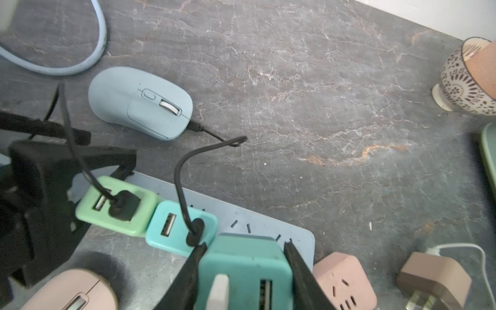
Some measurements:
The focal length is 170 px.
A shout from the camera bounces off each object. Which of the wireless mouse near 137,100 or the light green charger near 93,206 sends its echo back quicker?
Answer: The light green charger.
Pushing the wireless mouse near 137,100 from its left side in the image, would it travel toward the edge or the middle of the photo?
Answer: The middle.
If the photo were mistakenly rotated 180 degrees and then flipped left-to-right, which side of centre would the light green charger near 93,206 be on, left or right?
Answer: Left.
